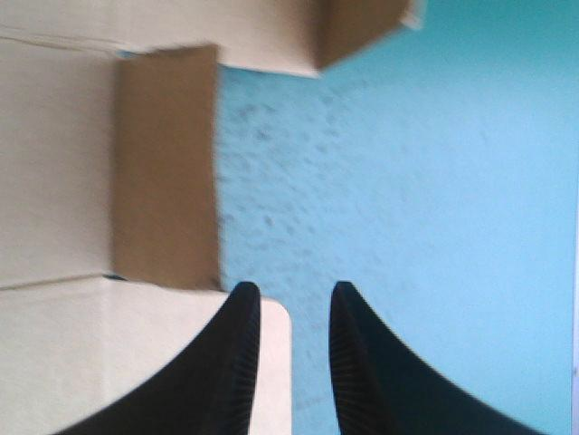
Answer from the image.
Prompt: From the camera, how far is point (380,109)? [millimeters] No need to be exact.
Response: 295

Prompt: Estimate the camera's range to point (351,392). [millimeters] No need to be exact.
Response: 91

Prompt: What depth would a depth sensor at the camera report for point (327,139)? [millimeters] No need to be exact.
Response: 273

